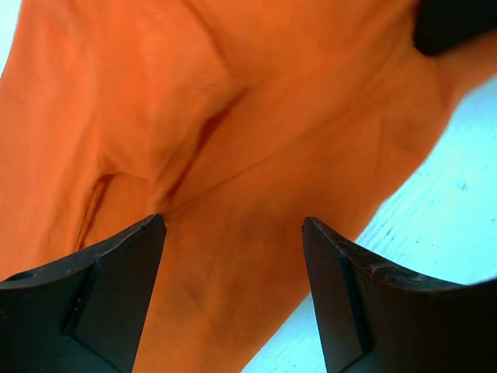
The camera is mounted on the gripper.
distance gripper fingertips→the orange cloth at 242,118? 2.0 inches
